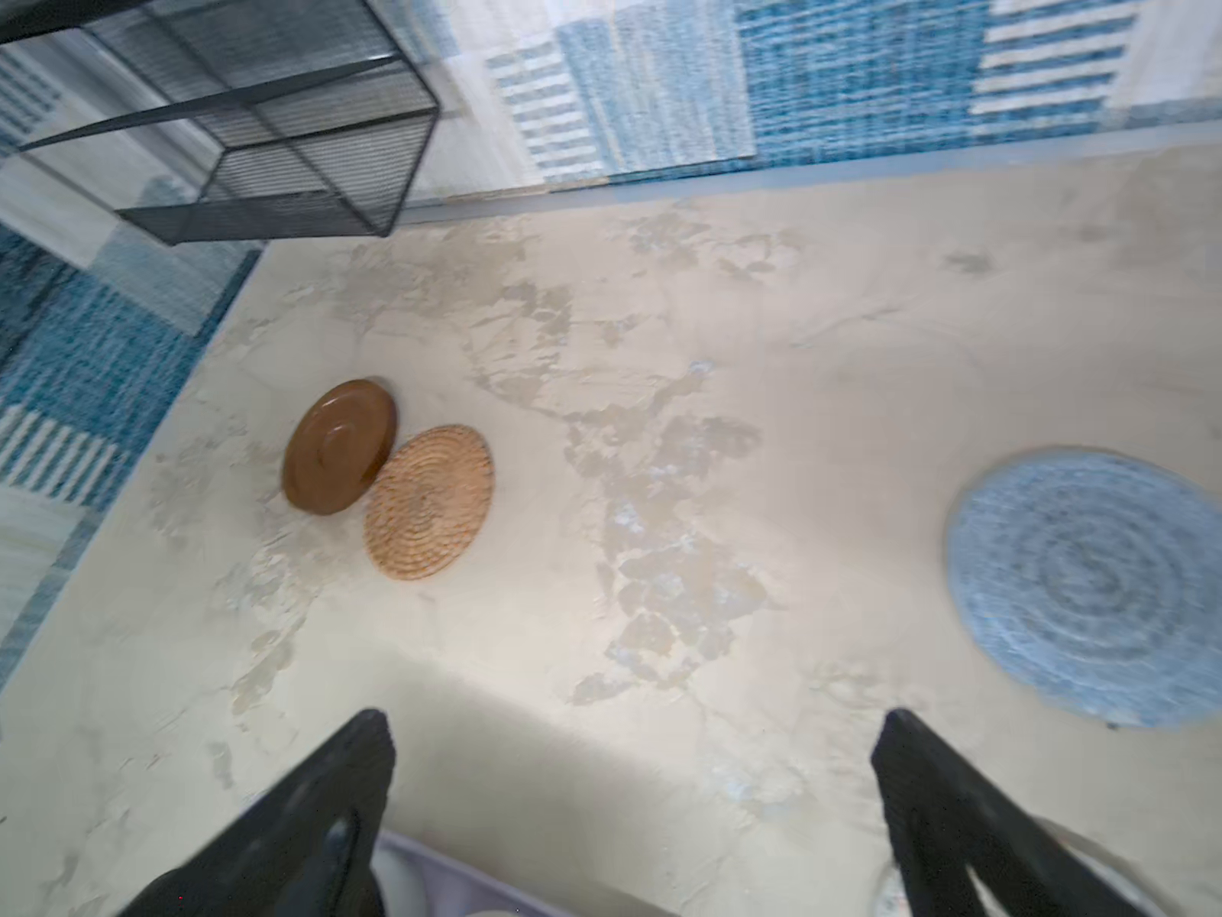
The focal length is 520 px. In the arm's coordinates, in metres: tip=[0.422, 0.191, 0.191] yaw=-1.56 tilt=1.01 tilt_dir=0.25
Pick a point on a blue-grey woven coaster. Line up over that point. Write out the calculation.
Blue-grey woven coaster: pixel (1113, 584)
Going straight down, the gripper lands at: (765, 749)
Error right in the picture: about 0.149 m
Error up in the picture: about 0.054 m
Picture right, in the arm's axes = (cos(yaw), sin(yaw)) = (cos(-1.56), sin(-1.56)) = (0.011, -1.000)
Picture up, in the arm's axes = (-sin(yaw), cos(yaw)) = (1.000, 0.011)
Move = error right * picture right + error up * picture up = 0.149 * (0.011, -1.000) + 0.054 * (1.000, 0.011) = (0.056, -0.148) m
Target = tip + move = (0.422, 0.191) + (0.056, -0.148) = (0.478, 0.043) m
Distance to move = sqrt(0.056^2 + (-0.148)^2) = 0.158 m
Already lined up (within 0.02 m)? 0.158 >= 0.02, so no
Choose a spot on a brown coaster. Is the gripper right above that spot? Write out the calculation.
Brown coaster: pixel (436, 479)
Going straight down, the gripper lands at: (765, 749)
Error right in the picture: about -0.210 m
Error up in the picture: about 0.161 m
Picture right, in the arm's axes = (cos(yaw), sin(yaw)) = (cos(-1.56), sin(-1.56)) = (0.011, -1.000)
Picture up, in the arm's axes = (-sin(yaw), cos(yaw)) = (1.000, 0.011)
Move = error right * picture right + error up * picture up = -0.210 * (0.011, -1.000) + 0.161 * (1.000, 0.011) = (0.159, 0.212) m
Target = tip + move = (0.422, 0.191) + (0.159, 0.212) = (0.581, 0.403) m
Distance to move = sqrt(0.159^2 + 0.212^2) = 0.265 m
Lined up (within 0.02 m)? 0.265 >= 0.02, so no
